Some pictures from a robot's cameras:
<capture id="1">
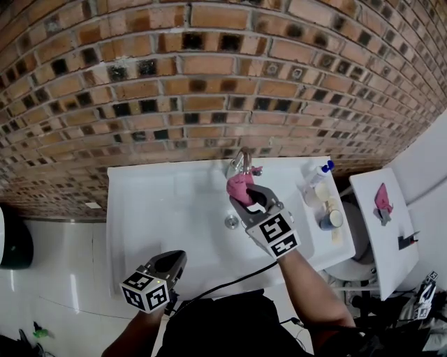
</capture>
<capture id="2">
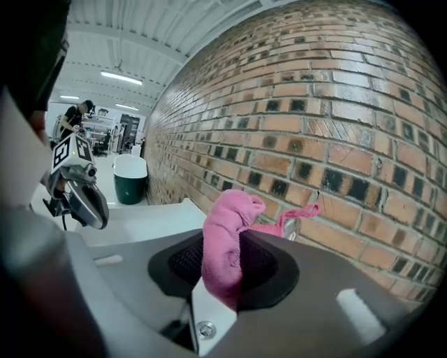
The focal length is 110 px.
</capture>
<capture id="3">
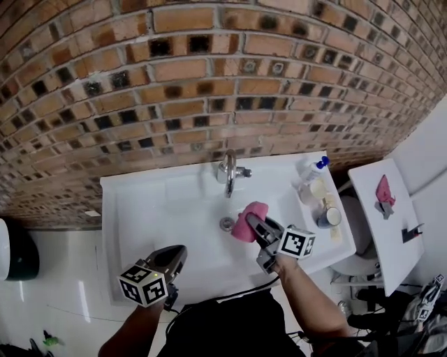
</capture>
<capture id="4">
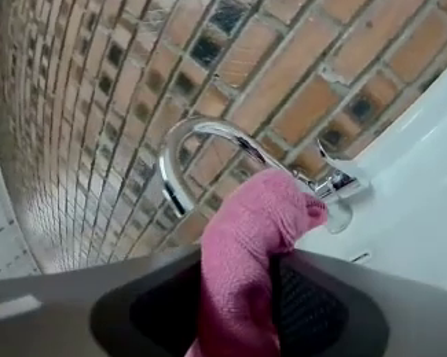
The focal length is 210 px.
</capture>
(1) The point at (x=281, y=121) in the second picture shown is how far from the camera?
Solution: Roughly 0.262 metres from the viewpoint.
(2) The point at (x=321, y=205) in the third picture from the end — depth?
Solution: 0.188 metres, roughly.
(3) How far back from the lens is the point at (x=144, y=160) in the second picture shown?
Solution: Somewhere near 2.049 metres.
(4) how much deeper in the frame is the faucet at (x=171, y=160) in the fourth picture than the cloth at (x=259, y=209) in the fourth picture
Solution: About 0.091 metres further away.
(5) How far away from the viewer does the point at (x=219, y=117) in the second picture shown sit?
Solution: Roughly 0.445 metres from the viewpoint.
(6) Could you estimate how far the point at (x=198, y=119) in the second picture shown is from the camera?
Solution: About 0.575 metres from the camera.
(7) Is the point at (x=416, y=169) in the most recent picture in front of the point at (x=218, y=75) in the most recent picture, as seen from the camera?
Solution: yes
